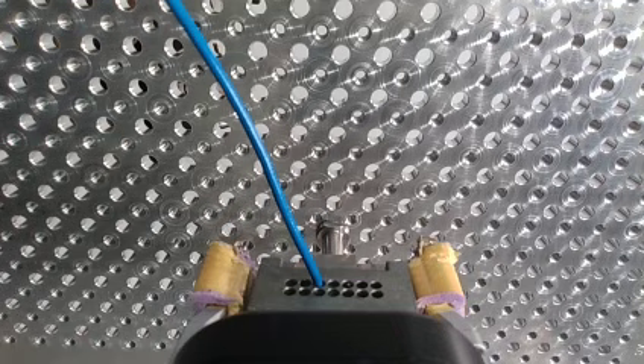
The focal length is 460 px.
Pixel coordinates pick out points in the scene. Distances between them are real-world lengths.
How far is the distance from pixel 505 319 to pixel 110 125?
0.258 metres

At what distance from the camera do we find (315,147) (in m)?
0.243

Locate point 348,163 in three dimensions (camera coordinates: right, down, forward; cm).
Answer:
(1.3, -1.7, 24.5)

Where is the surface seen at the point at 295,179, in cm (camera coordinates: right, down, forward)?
(-1.6, -0.8, 25.0)

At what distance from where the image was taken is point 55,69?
0.224 meters

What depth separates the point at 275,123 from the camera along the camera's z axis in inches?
9.28

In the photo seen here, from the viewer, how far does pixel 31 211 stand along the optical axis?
260 millimetres

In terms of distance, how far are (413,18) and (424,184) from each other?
8.6cm

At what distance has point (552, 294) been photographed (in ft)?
0.920

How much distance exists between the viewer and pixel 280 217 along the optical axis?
262 mm

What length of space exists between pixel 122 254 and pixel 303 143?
0.129 m

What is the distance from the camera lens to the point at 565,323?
0.952ft

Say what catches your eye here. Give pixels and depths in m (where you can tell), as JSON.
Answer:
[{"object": "metal post", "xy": [331, 234], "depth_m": 0.253}, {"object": "blue cable", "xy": [260, 147]}, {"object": "black block", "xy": [330, 298]}, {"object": "perforated worktop", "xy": [503, 137], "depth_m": 0.238}]

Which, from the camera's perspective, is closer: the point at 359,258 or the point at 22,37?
the point at 22,37

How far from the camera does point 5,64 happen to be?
223mm

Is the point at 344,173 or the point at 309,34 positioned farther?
the point at 344,173

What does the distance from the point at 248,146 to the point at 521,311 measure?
0.644 ft
